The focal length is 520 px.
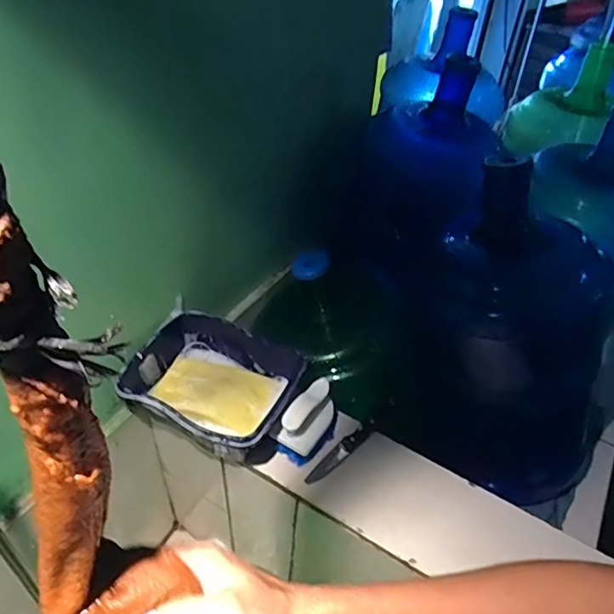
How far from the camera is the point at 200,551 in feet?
1.176

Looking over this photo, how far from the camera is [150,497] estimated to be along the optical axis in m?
0.934

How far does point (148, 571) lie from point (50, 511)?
9.5 cm

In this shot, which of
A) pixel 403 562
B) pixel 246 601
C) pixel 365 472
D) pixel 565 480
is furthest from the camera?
pixel 565 480

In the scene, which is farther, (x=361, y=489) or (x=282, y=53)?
(x=282, y=53)

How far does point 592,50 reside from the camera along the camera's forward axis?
93.3 centimetres

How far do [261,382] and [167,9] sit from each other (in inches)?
34.08

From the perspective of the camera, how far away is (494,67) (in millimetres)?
2182

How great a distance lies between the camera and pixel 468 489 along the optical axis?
64.1 centimetres

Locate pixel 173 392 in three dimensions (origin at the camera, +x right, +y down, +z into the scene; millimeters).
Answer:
(-175, 111, 683)

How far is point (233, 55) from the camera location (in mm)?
1156

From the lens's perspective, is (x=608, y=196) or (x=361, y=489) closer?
(x=361, y=489)

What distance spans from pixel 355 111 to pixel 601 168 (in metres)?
0.463

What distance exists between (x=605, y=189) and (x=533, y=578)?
2.204ft

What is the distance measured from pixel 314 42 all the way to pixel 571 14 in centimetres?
147.0

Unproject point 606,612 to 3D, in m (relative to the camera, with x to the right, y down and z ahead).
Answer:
(0.190, 0.193, 0.331)

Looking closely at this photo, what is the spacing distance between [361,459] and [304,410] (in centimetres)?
9.8

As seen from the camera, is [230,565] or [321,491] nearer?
[230,565]

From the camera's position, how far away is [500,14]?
77.16 inches

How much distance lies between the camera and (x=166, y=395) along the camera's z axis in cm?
68.0

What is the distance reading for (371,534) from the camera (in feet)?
1.966

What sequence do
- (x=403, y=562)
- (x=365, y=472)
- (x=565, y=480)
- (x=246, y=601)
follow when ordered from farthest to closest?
(x=565, y=480) > (x=365, y=472) > (x=403, y=562) > (x=246, y=601)

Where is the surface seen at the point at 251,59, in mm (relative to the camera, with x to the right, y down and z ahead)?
(-123, -545, 1155)
